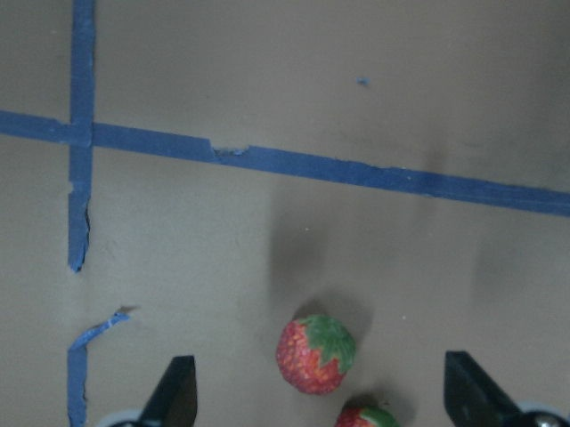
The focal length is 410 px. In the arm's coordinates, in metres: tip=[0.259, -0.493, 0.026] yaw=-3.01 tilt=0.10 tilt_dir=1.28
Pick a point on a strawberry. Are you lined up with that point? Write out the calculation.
Strawberry: at (315, 349)
Going straight down, the gripper lands at: (317, 357)
Gap right in the image ≈ -0.001 m
Gap up in the image ≈ 0.003 m
Image right, in the arm's axes = (cos(yaw), sin(yaw)) = (cos(-3.01), sin(-3.01)) = (-0.991, -0.131)
Image up, in the arm's axes = (-sin(yaw), cos(yaw)) = (0.131, -0.991)
Move = gap right · image right + gap up · image up = -0.001 · (-0.991, -0.131) + 0.003 · (0.131, -0.991) = (0.001, -0.003) m
New position = tip + move = (0.259, -0.493) + (0.001, -0.003) = (0.260, -0.496) m
Distance to move = √(0.001² + (-0.003)²) = 0.003 m
Lined up (within 0.02 m)? 0.003 < 0.02, so yes
